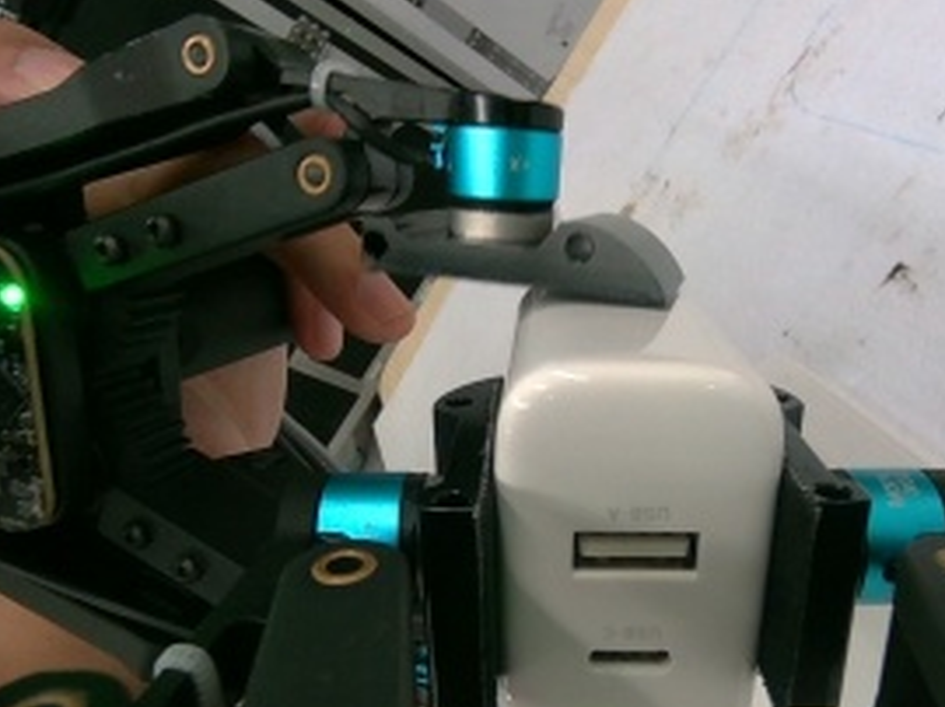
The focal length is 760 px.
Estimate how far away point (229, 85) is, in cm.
10.6
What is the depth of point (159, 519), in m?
0.127
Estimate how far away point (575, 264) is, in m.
0.103
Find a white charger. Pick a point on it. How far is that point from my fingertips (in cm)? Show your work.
Where the fingertips would meet: pixel (590, 452), depth ≈ 11.2 cm
White charger: pixel (638, 421), depth ≈ 7.9 cm
Ahead = object depth - fingertip depth = 7.9 - 11.2 = -3.3 cm
Right of the fingertips ≈ 0.2 cm
Down from the fingertips ≈ -0.6 cm
Straight-line distance = sqrt(ahead^2 + right^2 + down^2) = sqrt((-3.3)^2 + 0.2^2 + (-0.6)^2) = 3.4 cm
